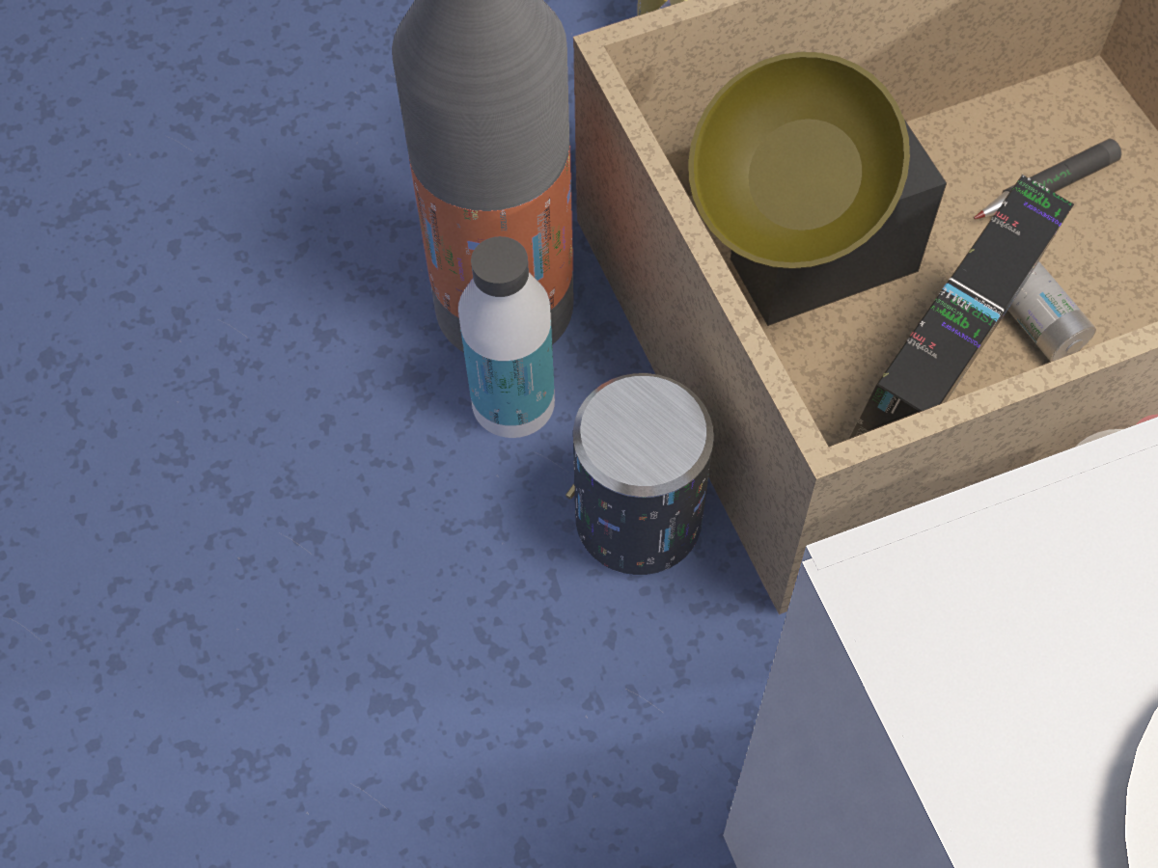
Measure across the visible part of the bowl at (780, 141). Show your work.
Physical span: about 12.0 cm
Edges: (724, 85), (872, 233)
Span in the image = sqrt((872 - 724)^2 + (233 - 85)^2) = 209 px
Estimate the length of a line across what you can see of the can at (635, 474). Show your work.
Physical span: about 7.0 cm
Edges: (574, 474), (707, 474)
Span in the image = 707 - 574 = 133 px
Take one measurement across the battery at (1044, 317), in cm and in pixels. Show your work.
Physical span: about 3.3 cm
Edges: (1026, 333), (1069, 297)
Span in the image = sqrt((1069 - 1026)^2 + (333 - 297)^2) = 56 px
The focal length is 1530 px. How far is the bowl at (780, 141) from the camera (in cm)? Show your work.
Distance = focal length * physical span / span in the image = 1530 * 12.0 / 209 = 87.8 cm
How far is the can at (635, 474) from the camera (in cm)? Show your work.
Distance = focal length * physical span / span in the image = 1530 * 7.0 / 133 = 80.5 cm
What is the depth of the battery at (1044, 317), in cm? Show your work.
Distance = focal length * physical span / span in the image = 1530 * 3.3 / 56 = 90.2 cm
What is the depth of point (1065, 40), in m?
1.028
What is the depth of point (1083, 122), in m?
1.031
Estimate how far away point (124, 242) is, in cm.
99.6
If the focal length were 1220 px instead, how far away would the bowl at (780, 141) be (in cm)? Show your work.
Distance = focal length * physical span / span in the image = 1220 * 12.0 / 209 = 70.0 cm
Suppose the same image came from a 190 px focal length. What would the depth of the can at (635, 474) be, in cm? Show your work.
Distance = focal length * physical span / span in the image = 190 * 7.0 / 133 = 10.0 cm
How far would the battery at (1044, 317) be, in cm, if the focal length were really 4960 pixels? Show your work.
Distance = focal length * physical span / span in the image = 4960 * 3.3 / 56 = 292.3 cm
